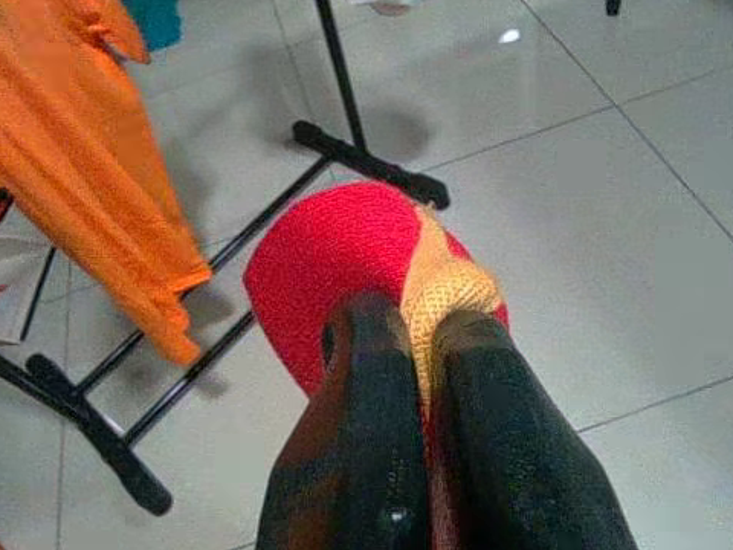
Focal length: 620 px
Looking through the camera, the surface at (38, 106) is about 61 cm away.
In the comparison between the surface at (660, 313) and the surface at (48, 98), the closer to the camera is the surface at (48, 98).
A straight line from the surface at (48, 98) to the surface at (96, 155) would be 8 cm long.
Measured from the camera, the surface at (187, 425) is 91 cm away.
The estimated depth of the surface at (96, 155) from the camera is 69 cm.
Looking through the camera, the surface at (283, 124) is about 120 cm away.
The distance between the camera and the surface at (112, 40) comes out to 74 cm.
